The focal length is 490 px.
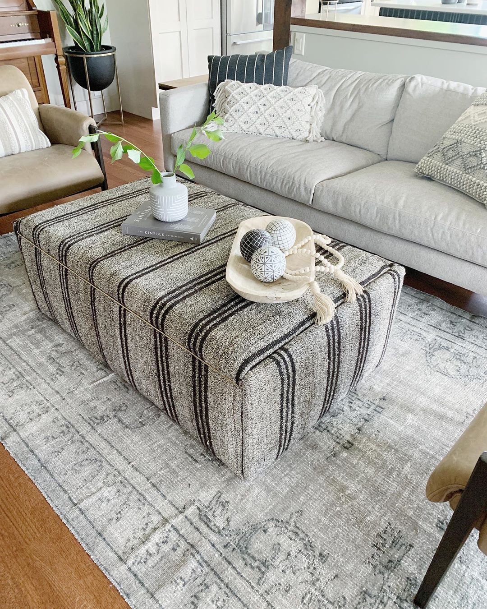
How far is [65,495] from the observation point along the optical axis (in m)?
1.33

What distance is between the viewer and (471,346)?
187cm

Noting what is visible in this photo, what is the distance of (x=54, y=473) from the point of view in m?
1.38

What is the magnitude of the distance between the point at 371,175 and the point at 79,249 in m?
1.35

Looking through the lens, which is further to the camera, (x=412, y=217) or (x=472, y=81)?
(x=472, y=81)

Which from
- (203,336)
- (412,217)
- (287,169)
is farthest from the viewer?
(287,169)

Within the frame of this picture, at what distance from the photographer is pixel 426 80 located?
2414mm

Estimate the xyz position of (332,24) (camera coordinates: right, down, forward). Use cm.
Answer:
(55, -174, 306)

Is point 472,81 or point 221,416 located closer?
point 221,416

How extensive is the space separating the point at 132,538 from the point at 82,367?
2.31 ft

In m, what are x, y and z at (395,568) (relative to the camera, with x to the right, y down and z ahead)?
(0.36, 0.62, 1.16)

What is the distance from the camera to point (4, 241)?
100 inches

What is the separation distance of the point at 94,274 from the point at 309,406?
0.76 metres

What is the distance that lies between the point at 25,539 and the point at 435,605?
98cm

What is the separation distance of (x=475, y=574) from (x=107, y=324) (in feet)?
3.92

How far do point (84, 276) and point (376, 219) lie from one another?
3.95 ft

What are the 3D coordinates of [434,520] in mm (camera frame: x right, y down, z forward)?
(489, 555, 1263)

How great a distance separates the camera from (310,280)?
4.37 ft

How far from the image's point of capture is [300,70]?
2.85m

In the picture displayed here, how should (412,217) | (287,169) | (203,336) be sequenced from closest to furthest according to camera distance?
(203,336)
(412,217)
(287,169)

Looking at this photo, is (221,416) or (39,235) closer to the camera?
(221,416)

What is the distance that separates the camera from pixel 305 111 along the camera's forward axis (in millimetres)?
2646

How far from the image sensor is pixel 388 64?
9.67 feet
